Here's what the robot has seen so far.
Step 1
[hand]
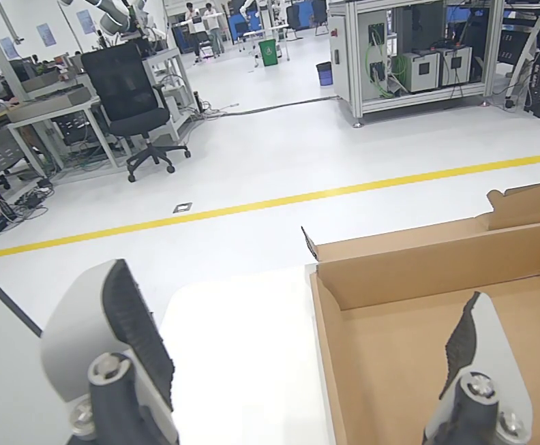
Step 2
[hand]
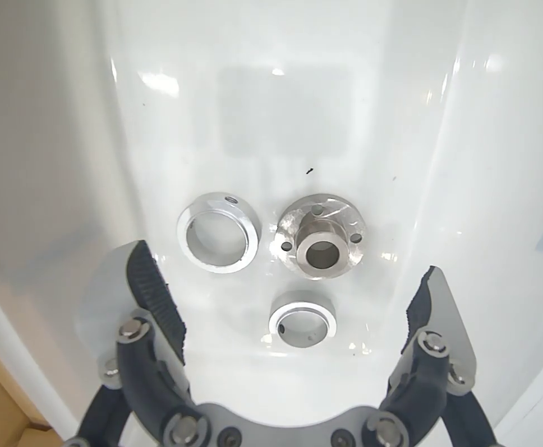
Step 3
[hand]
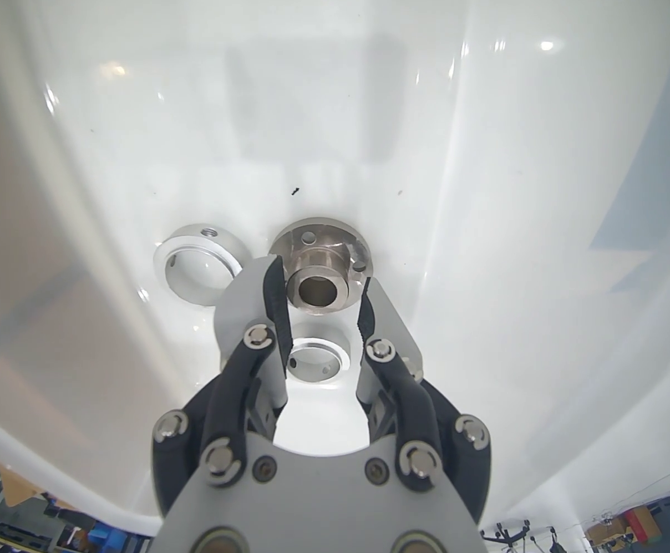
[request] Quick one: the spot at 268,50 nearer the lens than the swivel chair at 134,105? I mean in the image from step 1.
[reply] no
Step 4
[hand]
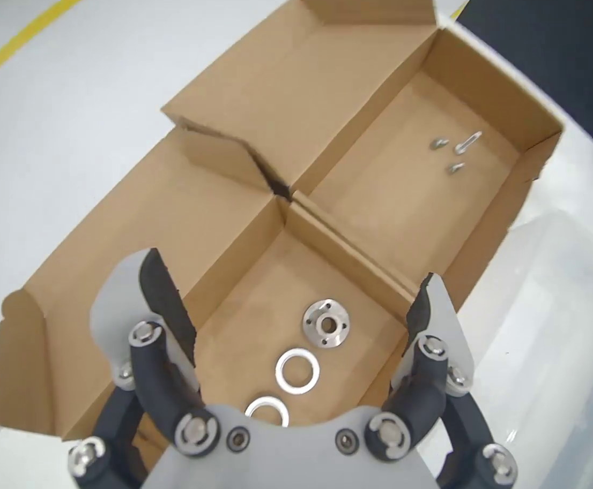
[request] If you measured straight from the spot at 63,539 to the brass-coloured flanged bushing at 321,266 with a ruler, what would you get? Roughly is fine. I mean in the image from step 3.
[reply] about 16 feet
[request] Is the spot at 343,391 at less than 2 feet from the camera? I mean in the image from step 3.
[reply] yes
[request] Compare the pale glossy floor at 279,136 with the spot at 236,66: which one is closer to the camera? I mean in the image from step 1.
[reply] the pale glossy floor at 279,136
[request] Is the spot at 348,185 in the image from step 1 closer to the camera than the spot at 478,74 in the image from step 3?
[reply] no
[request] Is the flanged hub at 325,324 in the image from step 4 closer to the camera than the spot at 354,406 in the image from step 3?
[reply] no
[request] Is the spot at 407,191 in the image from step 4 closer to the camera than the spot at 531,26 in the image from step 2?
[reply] no
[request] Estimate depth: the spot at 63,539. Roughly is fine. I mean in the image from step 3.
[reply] about 8 feet
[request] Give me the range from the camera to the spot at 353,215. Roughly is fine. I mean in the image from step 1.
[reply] about 6 feet
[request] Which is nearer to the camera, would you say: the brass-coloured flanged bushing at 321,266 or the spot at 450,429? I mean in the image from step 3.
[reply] the spot at 450,429
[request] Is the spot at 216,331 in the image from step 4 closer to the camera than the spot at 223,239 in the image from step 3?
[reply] no
